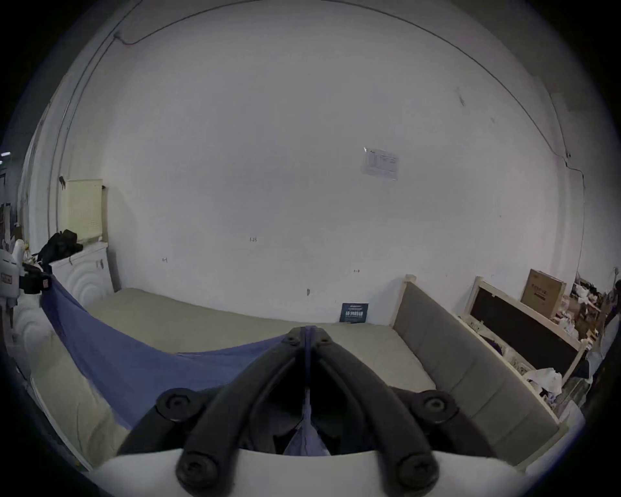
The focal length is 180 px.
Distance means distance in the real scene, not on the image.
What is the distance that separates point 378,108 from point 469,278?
1.436 metres

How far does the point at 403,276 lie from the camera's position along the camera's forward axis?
42.59 inches

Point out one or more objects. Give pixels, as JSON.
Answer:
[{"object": "grey padded headboard", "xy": [470, 369]}, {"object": "cardboard box", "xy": [543, 292]}, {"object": "shirt", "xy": [134, 363]}]

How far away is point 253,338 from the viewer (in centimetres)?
83.0

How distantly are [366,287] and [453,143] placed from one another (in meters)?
1.209

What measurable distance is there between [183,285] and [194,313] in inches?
8.61

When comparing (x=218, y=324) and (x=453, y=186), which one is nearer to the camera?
(x=218, y=324)

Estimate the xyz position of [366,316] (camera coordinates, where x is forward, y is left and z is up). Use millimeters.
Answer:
(1125, -367, -448)

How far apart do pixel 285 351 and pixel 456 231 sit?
1.435 metres

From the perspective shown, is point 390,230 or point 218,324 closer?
point 218,324

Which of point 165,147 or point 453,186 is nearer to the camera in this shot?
point 165,147

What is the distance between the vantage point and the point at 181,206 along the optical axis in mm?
917

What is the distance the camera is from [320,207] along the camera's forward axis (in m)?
0.968

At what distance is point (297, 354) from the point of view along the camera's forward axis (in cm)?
8.2

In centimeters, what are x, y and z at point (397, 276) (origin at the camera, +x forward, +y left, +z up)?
(108.0, -55.7, -17.8)

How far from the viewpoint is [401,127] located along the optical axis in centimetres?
87.9

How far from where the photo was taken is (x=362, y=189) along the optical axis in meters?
0.957

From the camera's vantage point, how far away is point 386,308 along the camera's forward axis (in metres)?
1.124
